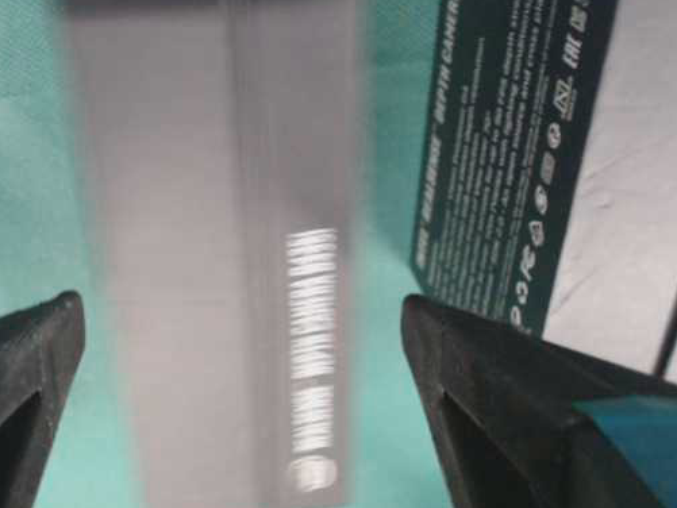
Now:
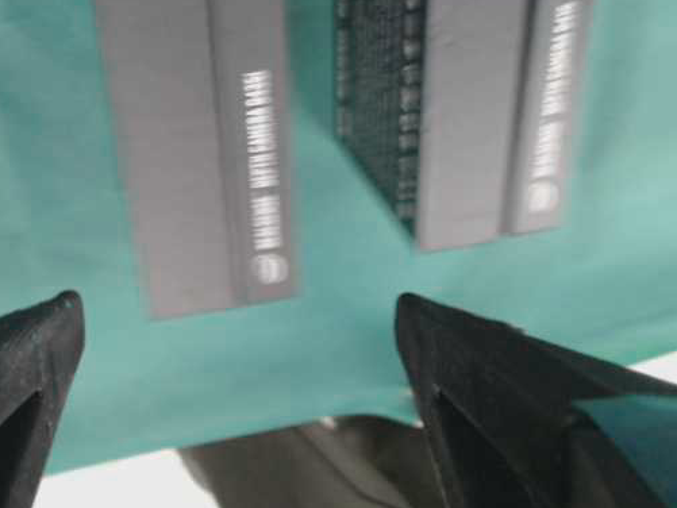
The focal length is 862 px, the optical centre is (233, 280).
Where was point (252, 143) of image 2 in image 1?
[296, 323]
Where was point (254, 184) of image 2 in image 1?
[297, 373]
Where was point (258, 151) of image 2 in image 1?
[306, 333]
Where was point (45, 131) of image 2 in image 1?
[44, 232]
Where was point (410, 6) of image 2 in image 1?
[553, 142]
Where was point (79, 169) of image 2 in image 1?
[84, 280]
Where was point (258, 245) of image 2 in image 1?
[298, 446]
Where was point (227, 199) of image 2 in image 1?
[262, 389]
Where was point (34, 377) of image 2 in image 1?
on the gripper
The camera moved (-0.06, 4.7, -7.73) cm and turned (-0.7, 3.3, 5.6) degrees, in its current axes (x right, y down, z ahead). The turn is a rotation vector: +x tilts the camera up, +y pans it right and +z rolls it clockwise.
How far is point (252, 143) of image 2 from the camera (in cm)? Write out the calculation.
In image 1: (296, 323)
Lens distortion: small
With the camera's turn undone = (296, 323) rotated by (0.7, -3.3, -5.6) degrees = (250, 308)
Disparity in y = 308 − 143 = 165 px
Pixels from centre = 308 − 280 = 28 px
Depth = (focal length × move down − pixels from centre × move ahead) ÷ disparity = (862 × 4.7 − 28 × (-7.73)) ÷ 165 = (4051.4 − (-216.44)) ÷ 165 = 4267.84 ÷ 165 = 25.9 cm
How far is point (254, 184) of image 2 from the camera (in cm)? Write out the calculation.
In image 1: (297, 373)
Lens distortion: small
With the camera's turn undone = (297, 373) rotated by (0.7, -3.3, -5.6) degrees = (255, 358)
Disparity in y = 358 − 184 = 174 px
Pixels from centre = 358 − 280 = 78 px
Depth = (focal length × move down − pixels from centre × move ahead) ÷ disparity = (862 × 4.7 − 78 × (-7.73)) ÷ 174 = (4051.4 − (-602.94)) ÷ 174 = 4654.34 ÷ 174 = 26.7 cm
